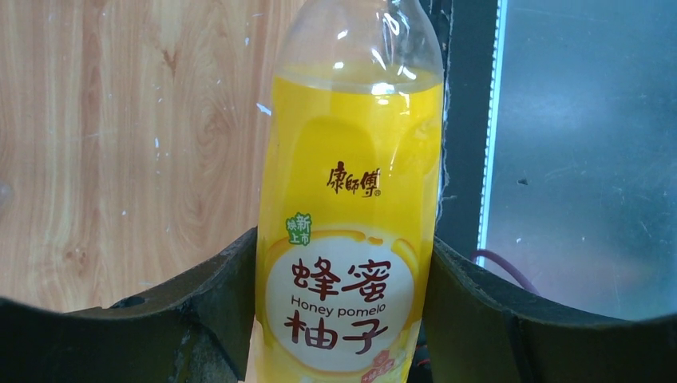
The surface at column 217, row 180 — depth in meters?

0.326

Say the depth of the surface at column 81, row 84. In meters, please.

0.295

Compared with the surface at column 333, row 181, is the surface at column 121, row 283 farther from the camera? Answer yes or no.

Yes.

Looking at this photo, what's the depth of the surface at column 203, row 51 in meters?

0.314

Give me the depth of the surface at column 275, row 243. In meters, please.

0.099

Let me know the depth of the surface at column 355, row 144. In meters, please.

0.084

